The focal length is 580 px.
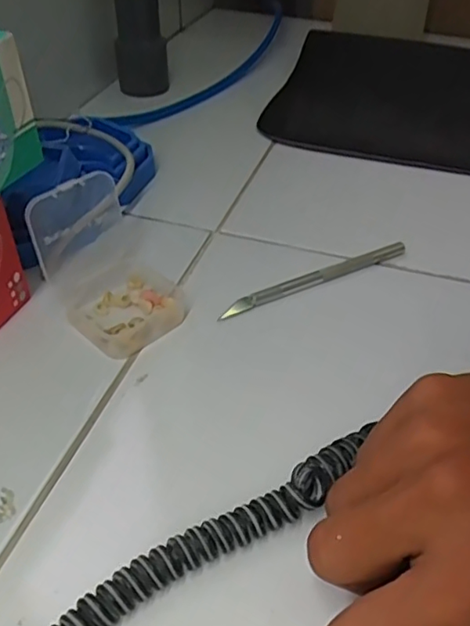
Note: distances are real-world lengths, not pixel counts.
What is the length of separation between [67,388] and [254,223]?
0.31 m

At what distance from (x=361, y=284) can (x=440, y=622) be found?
23.0 cm

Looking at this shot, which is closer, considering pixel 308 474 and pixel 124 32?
pixel 308 474

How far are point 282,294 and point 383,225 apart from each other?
0.801ft

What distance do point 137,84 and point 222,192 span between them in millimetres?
142

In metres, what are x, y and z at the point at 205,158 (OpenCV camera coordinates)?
(-0.026, -0.139, 0.526)

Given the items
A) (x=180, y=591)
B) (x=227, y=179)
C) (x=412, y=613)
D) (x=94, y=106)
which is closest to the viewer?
(x=412, y=613)

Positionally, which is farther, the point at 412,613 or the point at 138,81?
the point at 138,81

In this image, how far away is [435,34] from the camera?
77.1cm

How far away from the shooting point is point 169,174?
0.54 m

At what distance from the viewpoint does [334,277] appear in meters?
0.36

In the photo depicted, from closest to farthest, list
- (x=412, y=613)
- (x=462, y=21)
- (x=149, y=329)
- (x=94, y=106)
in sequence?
(x=412, y=613) → (x=149, y=329) → (x=94, y=106) → (x=462, y=21)

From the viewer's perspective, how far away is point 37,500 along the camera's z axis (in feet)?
0.86

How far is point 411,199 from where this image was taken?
0.52m

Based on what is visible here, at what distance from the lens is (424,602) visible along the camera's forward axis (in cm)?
16.8

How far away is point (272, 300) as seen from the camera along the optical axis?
35.1 centimetres

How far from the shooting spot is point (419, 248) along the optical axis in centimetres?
56.9

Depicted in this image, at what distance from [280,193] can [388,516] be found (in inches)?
16.31

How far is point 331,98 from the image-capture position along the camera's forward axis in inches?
22.10

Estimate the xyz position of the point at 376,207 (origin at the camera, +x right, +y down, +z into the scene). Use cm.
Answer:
(13.1, -9.8, 53.8)

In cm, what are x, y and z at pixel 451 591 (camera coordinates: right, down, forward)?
(6.2, 8.0, 16.5)

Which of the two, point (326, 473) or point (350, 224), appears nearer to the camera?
point (326, 473)

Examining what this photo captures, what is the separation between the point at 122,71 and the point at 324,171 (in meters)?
0.22
